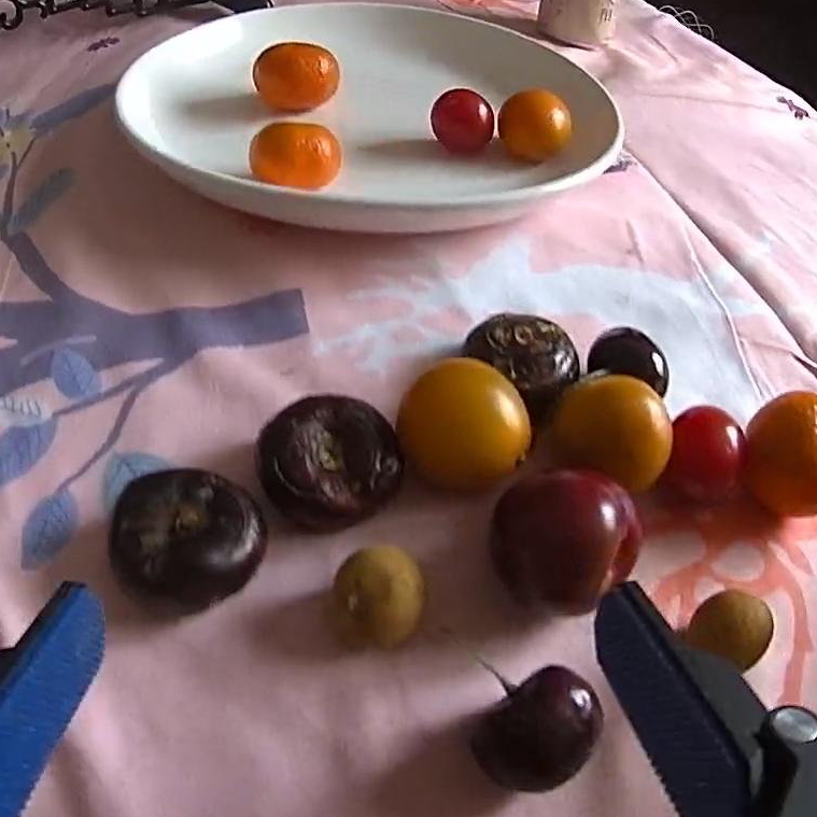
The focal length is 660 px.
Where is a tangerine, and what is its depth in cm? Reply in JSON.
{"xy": [463, 422], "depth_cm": 17.5}
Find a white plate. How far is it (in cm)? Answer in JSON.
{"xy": [187, 106], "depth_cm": 32.5}
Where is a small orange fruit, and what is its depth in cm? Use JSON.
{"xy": [295, 76], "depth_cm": 30.3}
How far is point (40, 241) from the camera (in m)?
0.264
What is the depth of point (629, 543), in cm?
15.2
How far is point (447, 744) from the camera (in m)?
0.145
